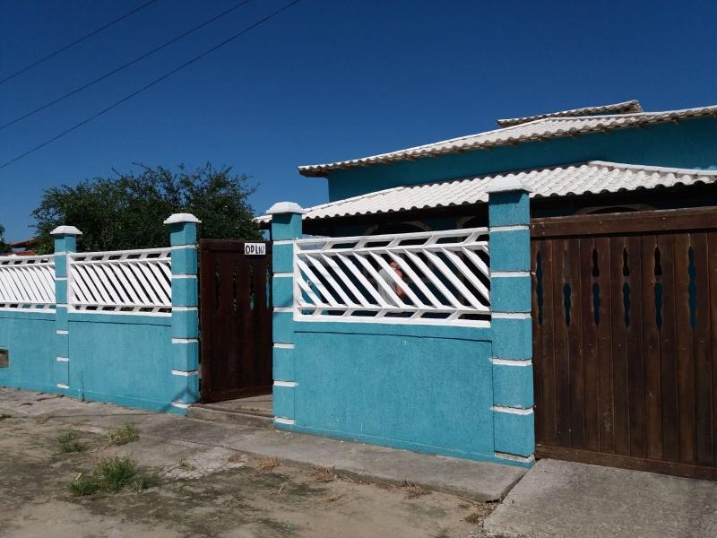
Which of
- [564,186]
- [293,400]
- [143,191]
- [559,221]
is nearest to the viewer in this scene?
[559,221]

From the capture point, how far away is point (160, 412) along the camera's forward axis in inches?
316

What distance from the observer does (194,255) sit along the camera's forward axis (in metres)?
7.77

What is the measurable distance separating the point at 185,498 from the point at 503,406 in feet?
8.76

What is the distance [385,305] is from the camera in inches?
236

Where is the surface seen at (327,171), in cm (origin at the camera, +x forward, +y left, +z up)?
(1245, 62, 194)

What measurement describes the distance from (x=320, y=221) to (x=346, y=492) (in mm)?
5632

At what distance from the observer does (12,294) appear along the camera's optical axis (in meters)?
10.4

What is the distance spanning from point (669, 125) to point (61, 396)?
980 centimetres

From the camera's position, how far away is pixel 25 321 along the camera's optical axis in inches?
394

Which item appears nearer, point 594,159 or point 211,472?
point 211,472

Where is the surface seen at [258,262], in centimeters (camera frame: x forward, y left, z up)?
(830, 133, 9)

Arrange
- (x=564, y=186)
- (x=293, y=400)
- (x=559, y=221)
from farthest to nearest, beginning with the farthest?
(x=564, y=186), (x=293, y=400), (x=559, y=221)

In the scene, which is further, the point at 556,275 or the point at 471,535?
the point at 556,275

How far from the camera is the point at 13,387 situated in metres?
10.2

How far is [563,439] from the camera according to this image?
5.09m

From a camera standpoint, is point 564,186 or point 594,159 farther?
point 594,159

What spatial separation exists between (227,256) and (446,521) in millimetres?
4724

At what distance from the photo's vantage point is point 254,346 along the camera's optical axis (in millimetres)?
8289

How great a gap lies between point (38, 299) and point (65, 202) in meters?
5.27

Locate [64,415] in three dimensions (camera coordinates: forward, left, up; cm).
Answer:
(809, 382, -190)

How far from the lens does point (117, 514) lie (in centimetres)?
463

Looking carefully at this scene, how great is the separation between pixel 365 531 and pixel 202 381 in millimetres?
4116
